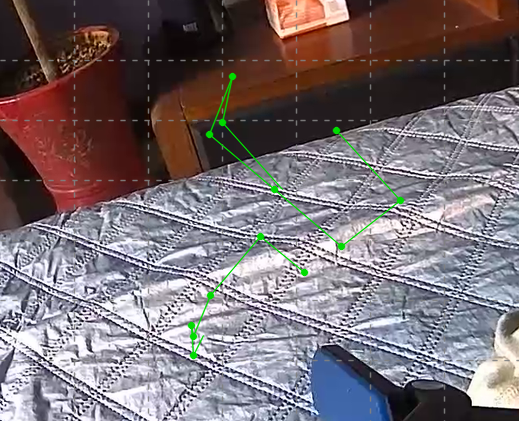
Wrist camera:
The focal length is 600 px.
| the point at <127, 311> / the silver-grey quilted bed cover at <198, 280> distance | 4.8 centimeters |
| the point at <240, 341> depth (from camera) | 32.9 centimeters |
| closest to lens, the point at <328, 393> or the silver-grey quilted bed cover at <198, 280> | the point at <328, 393> |
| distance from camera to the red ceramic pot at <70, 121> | 82.5 centimeters |
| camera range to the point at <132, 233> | 42.2 centimeters |
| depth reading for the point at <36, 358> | 34.3 centimeters |
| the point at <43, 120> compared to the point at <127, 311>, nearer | the point at <127, 311> |
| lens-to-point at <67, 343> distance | 34.7 centimeters |
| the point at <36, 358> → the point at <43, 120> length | 54.7 centimeters |
